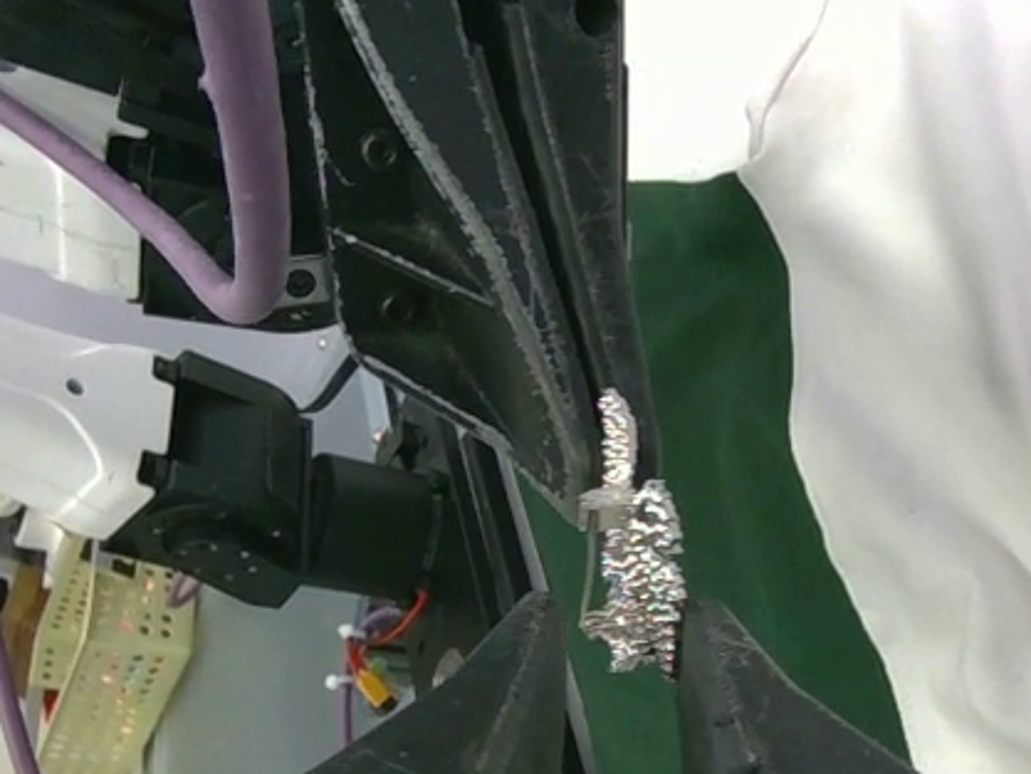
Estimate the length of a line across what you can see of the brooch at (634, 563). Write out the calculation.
True size ~ 3.6 cm
Edge pixels: (634, 416), (634, 668)
Size in pixels = 668 - 416 = 252 px
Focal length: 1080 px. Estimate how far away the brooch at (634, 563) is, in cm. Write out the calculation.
Distance = focal length * true size / size in pixels = 1080 * 3.6 / 252 = 15.4 cm
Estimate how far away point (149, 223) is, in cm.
25.9
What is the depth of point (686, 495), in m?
0.36
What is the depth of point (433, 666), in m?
0.50
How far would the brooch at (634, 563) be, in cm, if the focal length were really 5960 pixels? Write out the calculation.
Distance = focal length * true size / size in pixels = 5960 * 3.6 / 252 = 85.1 cm
